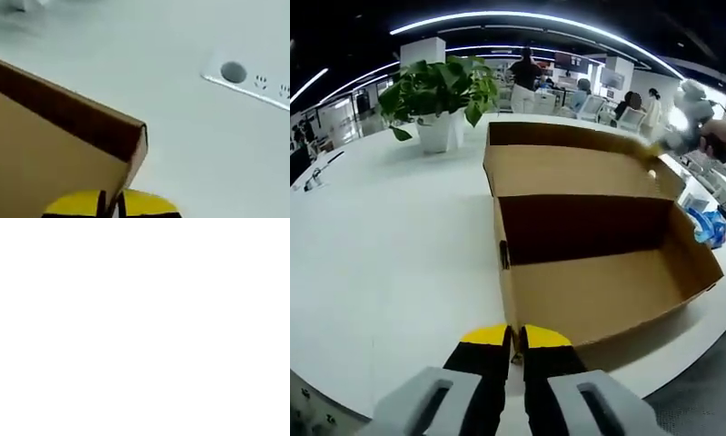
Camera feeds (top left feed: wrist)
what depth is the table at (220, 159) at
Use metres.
Approx. 0.256 m
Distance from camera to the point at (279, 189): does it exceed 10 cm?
Yes
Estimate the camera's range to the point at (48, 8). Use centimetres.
Approx. 45.8 cm
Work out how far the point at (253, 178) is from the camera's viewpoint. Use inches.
Approx. 9.4 in
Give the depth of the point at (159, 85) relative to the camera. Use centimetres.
Approx. 31.9 cm
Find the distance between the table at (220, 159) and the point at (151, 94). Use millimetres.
Approx. 125 mm
